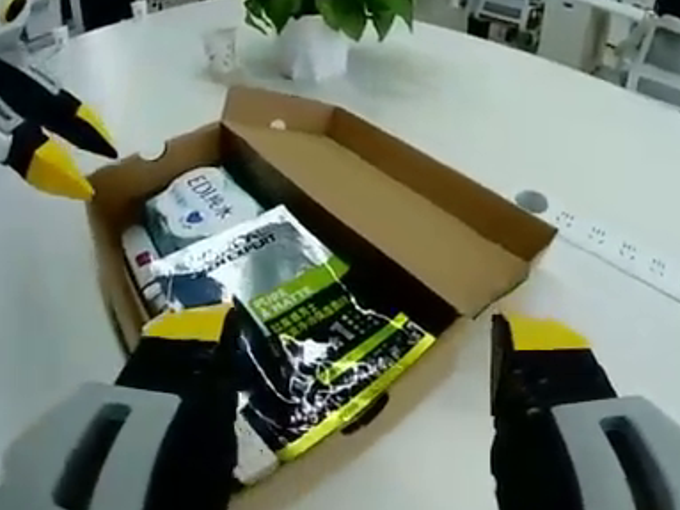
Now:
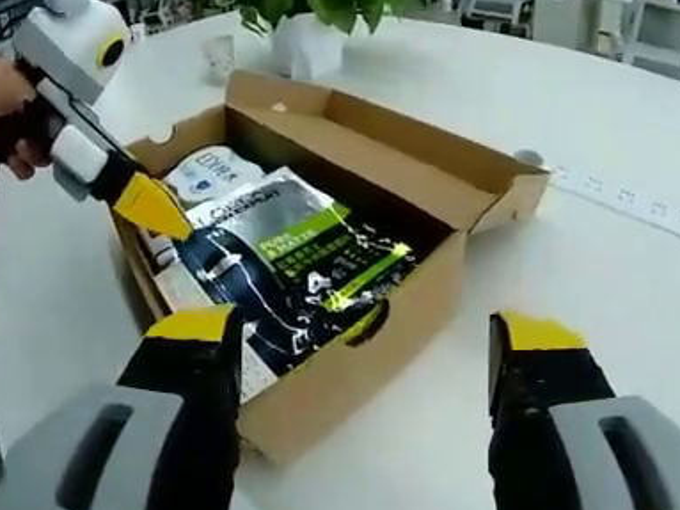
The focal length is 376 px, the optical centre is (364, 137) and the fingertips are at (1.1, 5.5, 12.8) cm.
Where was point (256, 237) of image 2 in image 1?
[249, 292]
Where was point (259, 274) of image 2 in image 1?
[253, 337]
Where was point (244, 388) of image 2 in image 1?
[238, 459]
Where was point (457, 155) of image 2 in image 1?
[460, 195]
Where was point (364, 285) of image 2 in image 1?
[362, 358]
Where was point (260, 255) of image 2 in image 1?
[253, 313]
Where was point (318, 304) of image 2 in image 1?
[313, 376]
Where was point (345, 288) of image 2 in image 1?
[341, 360]
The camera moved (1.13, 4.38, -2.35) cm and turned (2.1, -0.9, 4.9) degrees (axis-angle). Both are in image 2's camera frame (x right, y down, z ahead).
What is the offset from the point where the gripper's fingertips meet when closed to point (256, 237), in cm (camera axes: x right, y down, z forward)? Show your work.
Match in image 1: (249, 292)
Lens distortion: too large to triangulate
Estimated depth ~ 23.2 cm
Right of the camera ~ -7.0 cm
Down from the camera ~ 6.5 cm
Offset = (right, down, depth) - fingertips = (-7.0, 6.5, 23.2) - (1.1, 5.5, 12.8) = (-8.1, 1.0, 10.4) cm
Between the fingers? no
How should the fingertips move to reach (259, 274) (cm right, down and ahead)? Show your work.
Match in image 1: (253, 337)
Lens distortion: too large to triangulate
Estimated depth ~ 20.4 cm
Right of the camera ~ -6.1 cm
Down from the camera ~ 8.0 cm
Offset = (right, down, depth) - fingertips = (-6.1, 8.0, 20.4) - (1.1, 5.5, 12.8) = (-7.2, 2.5, 7.6) cm
Between the fingers? no
